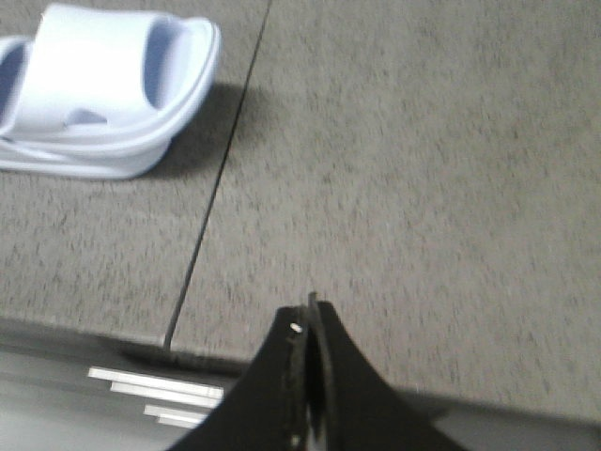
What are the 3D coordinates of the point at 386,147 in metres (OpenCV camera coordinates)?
(0.074, -0.055, 0.384)

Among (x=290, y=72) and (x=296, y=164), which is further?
(x=290, y=72)

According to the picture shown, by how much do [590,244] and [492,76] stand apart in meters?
0.179

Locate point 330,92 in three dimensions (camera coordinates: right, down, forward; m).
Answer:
(0.029, -0.110, 0.418)

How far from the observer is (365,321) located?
30.6cm

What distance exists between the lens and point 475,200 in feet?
1.174

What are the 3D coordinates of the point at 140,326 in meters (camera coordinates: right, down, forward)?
(-0.102, 0.073, 0.303)

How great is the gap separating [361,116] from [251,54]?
126 millimetres

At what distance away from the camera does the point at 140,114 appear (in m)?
0.308

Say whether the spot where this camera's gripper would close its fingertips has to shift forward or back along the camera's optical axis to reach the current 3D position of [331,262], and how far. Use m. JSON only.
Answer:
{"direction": "forward", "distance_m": 0.212}

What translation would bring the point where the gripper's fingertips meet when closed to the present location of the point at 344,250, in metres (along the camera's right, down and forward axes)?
(0.031, -0.006, 0.217)

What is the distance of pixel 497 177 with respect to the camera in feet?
1.215

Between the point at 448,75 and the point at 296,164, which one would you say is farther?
the point at 448,75

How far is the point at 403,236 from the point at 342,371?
0.880 feet

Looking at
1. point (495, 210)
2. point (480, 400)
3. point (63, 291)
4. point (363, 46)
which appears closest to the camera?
point (480, 400)

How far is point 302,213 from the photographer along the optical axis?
0.349 meters

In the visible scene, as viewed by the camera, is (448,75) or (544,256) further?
(448,75)

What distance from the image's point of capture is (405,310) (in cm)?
31.1

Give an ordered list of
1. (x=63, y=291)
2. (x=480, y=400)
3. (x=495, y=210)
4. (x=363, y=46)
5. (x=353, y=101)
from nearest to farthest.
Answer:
(x=480, y=400) → (x=63, y=291) → (x=495, y=210) → (x=353, y=101) → (x=363, y=46)

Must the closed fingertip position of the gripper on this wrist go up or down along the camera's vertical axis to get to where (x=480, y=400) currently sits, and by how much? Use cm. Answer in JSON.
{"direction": "down", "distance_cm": 8.0}

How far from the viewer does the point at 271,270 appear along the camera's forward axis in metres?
0.325

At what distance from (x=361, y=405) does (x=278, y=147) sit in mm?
324

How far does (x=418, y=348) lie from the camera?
29.8 centimetres

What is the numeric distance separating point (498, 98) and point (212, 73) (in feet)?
0.845

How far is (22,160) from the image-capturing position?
1.156ft

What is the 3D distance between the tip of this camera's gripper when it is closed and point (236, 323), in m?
0.197

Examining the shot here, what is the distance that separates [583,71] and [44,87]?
17.97 inches
